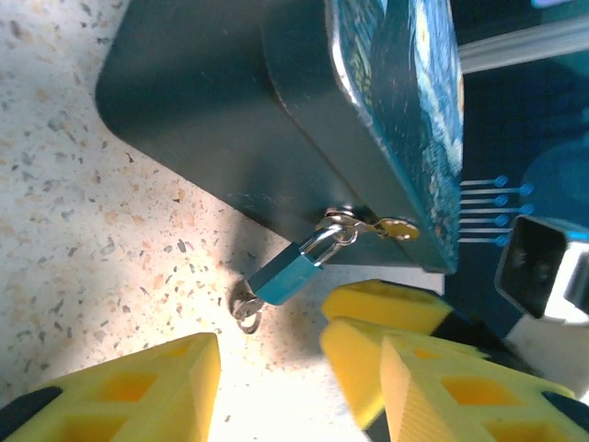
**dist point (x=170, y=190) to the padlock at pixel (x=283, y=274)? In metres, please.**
~0.051 metres

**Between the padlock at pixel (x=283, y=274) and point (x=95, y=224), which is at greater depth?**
The padlock at pixel (x=283, y=274) is further away.

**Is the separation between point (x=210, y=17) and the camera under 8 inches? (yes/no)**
Yes.

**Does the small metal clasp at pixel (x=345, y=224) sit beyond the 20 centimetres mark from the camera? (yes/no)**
No.

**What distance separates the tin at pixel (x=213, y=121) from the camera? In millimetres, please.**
That's 86 millimetres.

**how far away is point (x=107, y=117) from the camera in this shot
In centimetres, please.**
Depth: 10.0 centimetres.

